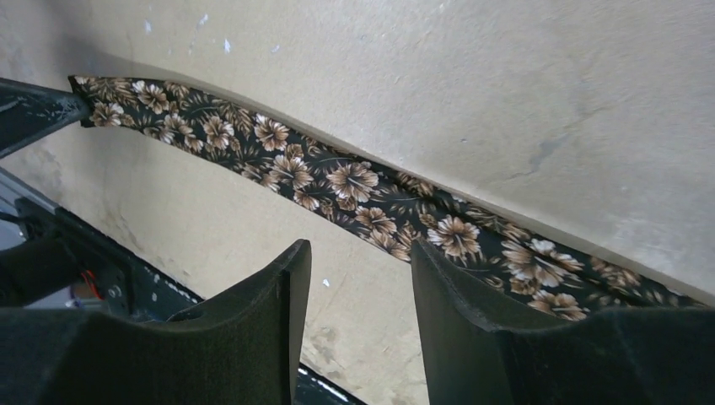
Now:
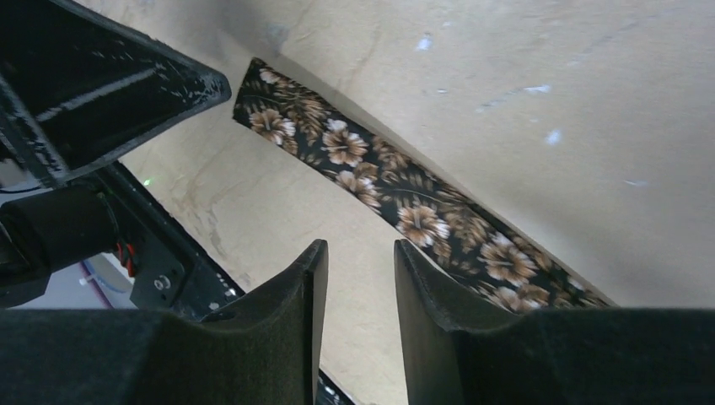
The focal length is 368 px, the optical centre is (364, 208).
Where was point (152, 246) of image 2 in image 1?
[100, 264]
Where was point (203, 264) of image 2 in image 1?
[136, 264]
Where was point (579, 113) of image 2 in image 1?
[228, 22]
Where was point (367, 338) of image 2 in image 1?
[235, 268]
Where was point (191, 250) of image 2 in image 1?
[125, 256]
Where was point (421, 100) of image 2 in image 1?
[166, 64]
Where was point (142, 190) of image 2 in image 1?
[86, 225]
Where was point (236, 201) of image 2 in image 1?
[128, 200]
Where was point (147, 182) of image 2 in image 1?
[86, 217]
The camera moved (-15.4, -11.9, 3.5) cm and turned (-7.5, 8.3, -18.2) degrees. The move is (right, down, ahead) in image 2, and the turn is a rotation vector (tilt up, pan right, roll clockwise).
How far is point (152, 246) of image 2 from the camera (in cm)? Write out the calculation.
Same point in image 1: (100, 264)
Lens distortion: small
Corrected for the turn = (100, 264) rotated by (7.5, -8.3, 18.2) degrees = (11, 115)
Parallax in x = 11 - 152 = -141 px
Pixels from centre = 11 - 364 = -353 px
Depth = (focal length × move right - pixels from centre × move ahead) / parallax = (368 × (-15.4) - (-353) × 3.5) / (-141) = (-5667.2 - (-1235.5)) / (-141) = -4431.7 / (-141) = 31.4 cm
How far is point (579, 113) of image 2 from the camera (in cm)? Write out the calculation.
Same point in image 1: (228, 22)
Lens distortion: small
Corrected for the turn = (228, 22) rotated by (7.5, -8.3, 18.2) degrees = (234, -105)
Parallax in x = 234 - 579 = -345 px
Pixels from centre = 234 - 364 = -130 px
Depth = (focal length × move right - pixels from centre × move ahead) / parallax = (368 × (-15.4) - (-130) × 3.5) / (-345) = (-5667.2 - (-455)) / (-345) = -5212.2 / (-345) = 15.1 cm
